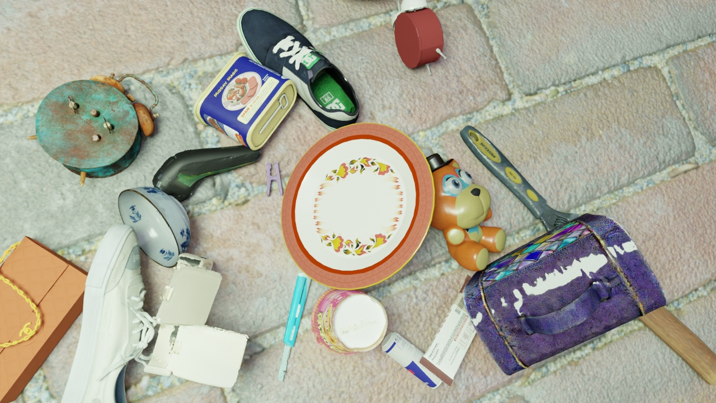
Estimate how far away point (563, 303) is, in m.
0.60
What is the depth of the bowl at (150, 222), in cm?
66.1
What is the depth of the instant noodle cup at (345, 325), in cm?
67.7
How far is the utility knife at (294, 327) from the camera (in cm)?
70.7
